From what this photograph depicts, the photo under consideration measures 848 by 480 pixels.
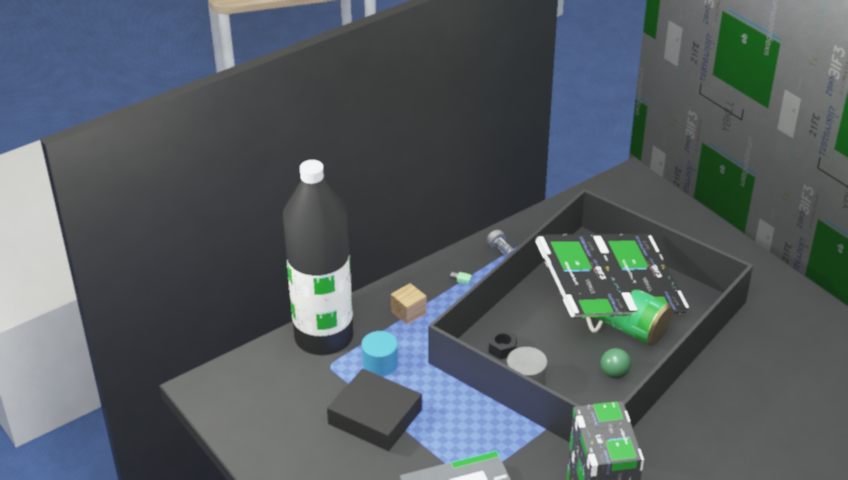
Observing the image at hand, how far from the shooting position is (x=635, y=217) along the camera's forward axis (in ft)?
6.980

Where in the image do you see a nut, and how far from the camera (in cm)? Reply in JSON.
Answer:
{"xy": [502, 339], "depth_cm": 200.5}

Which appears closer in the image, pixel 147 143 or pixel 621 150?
pixel 147 143

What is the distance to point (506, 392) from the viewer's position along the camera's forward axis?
1899mm

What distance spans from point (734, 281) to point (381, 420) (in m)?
0.565

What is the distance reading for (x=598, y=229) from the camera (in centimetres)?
219.4

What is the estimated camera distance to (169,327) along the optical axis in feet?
7.385

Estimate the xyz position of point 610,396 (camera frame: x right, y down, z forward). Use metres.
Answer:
(0.263, 0.221, 1.927)

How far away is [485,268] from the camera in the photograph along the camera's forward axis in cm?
214.3

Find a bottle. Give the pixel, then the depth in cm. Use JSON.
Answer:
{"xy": [318, 264], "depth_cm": 188.5}

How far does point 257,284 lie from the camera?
91.46 inches

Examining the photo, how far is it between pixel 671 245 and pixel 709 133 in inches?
8.03

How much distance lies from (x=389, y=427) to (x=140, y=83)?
7.870 ft

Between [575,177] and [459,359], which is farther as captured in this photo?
[575,177]

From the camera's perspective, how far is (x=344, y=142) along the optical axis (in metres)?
2.269

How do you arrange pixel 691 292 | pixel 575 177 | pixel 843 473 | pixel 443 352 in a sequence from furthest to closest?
pixel 575 177 → pixel 691 292 → pixel 443 352 → pixel 843 473

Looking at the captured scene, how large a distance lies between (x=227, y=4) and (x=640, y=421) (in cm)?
193.3

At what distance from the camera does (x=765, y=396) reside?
1930 millimetres

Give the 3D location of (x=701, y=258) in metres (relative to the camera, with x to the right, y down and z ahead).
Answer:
(0.423, 0.028, 2.083)
